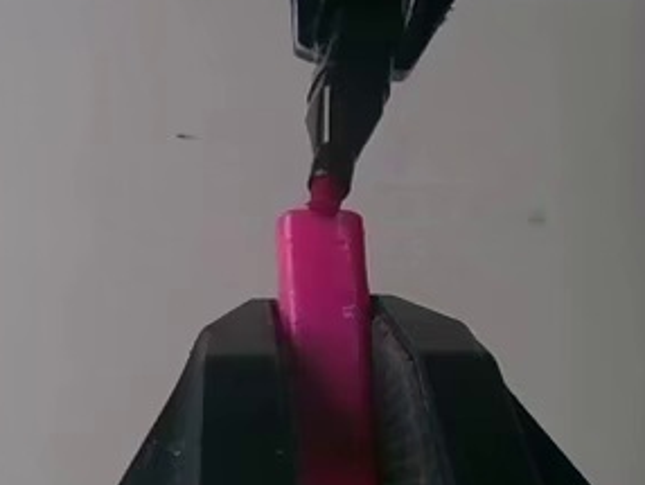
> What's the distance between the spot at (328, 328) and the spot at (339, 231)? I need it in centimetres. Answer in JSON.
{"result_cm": 1.2}
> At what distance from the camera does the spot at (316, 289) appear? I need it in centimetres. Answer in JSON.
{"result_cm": 9.7}
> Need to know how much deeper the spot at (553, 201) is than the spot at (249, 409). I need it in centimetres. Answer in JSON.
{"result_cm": 12.5}
